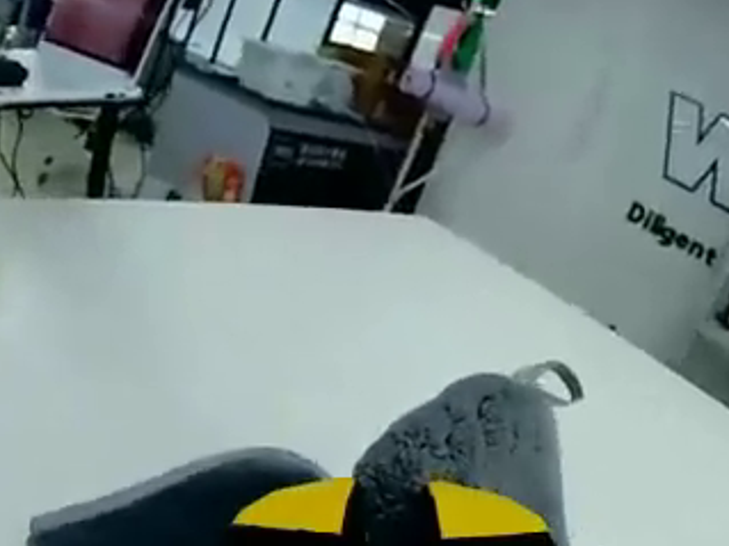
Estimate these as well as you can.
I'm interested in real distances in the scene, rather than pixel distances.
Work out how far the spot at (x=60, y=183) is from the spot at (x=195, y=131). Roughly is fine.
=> 0.8 meters
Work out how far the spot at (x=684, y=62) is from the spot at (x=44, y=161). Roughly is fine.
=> 3.6 meters
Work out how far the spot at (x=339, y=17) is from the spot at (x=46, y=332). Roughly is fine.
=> 4.4 meters
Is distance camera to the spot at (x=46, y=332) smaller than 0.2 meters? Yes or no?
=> no
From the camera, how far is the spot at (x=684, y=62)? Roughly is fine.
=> 1.9 meters
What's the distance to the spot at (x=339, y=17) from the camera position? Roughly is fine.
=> 4.0 meters
